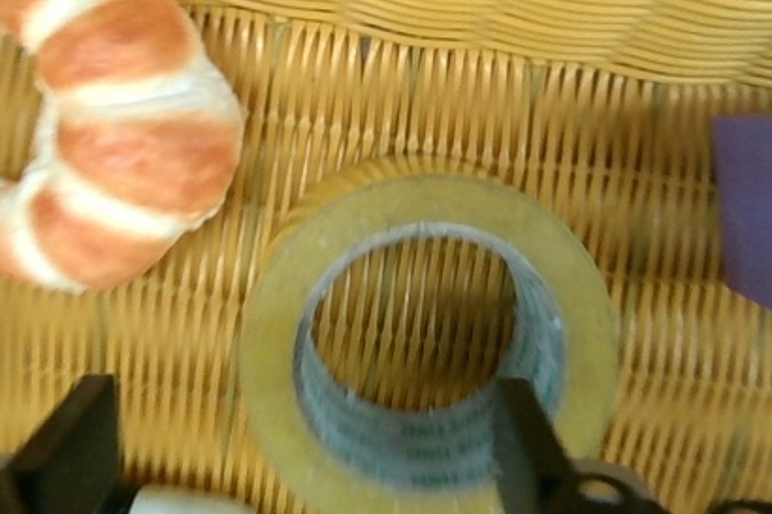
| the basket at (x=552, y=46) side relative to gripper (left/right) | right |
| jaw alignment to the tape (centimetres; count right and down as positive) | 2.7, 4.4 |
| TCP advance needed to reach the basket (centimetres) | 8.4 |
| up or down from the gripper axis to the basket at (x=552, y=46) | up |
